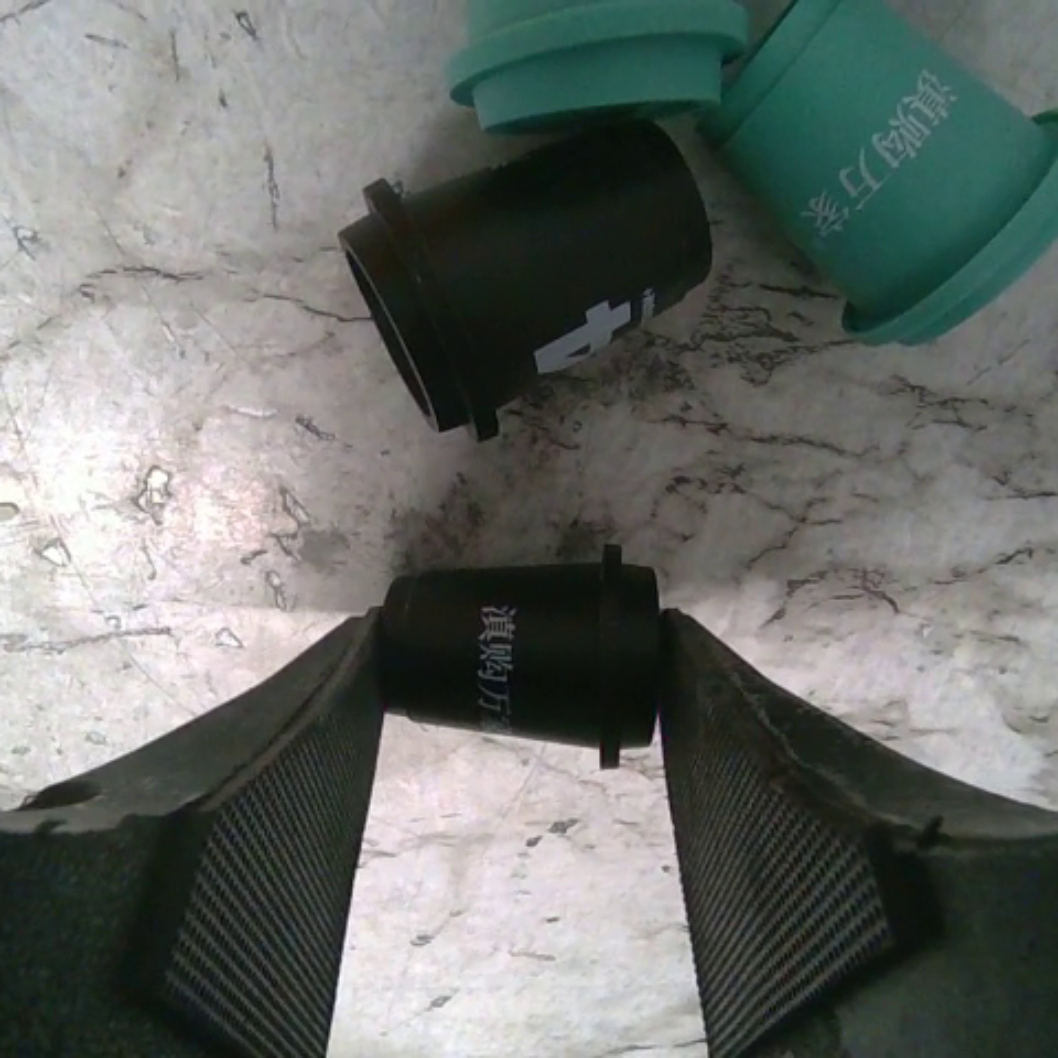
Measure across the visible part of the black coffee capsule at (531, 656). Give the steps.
True span ≈ 4.5 cm
Edge pixels: (380, 656), (657, 656)
Span in pixels = 657 - 380 = 277 px
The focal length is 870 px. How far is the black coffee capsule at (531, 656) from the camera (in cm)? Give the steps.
Depth = focal length · true span / span in pixels = 870 · 4.5 / 277 = 14.1 cm
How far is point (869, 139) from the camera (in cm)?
10.4
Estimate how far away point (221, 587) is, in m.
0.156
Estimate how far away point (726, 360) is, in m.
0.144
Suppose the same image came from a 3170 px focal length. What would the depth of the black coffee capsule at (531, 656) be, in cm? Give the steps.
Depth = focal length · true span / span in pixels = 3170 · 4.5 / 277 = 51.5 cm
